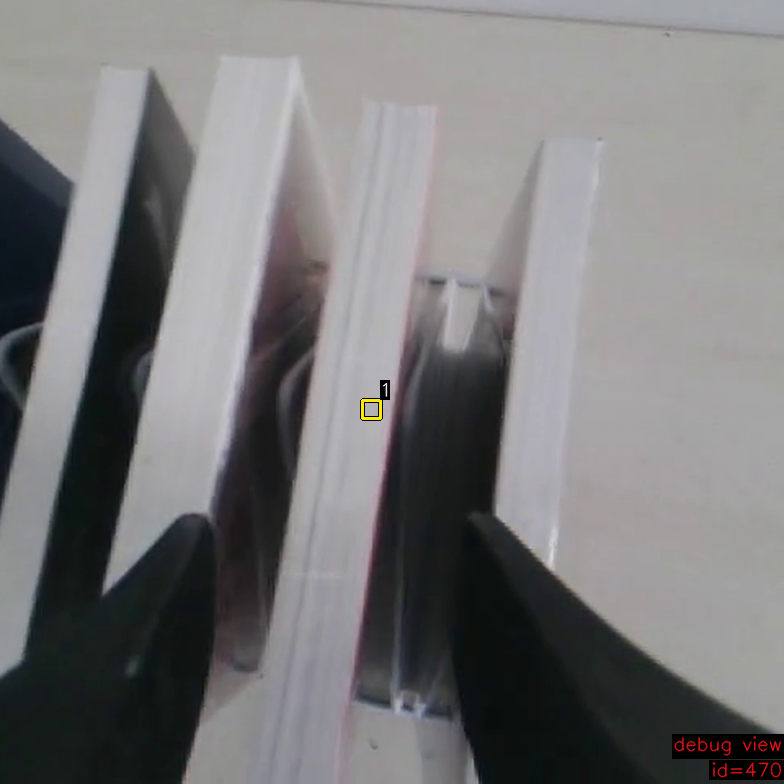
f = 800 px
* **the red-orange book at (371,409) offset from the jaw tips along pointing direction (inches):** 1.6
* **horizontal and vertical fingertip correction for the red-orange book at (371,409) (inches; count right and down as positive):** (+0.3, -0.3)
